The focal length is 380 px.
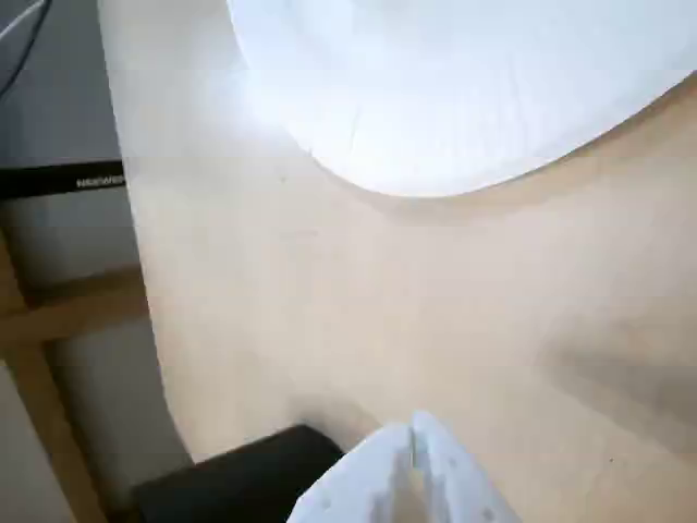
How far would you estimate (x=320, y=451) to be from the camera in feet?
0.613

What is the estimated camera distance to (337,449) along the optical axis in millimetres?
191

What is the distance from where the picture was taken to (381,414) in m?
0.167
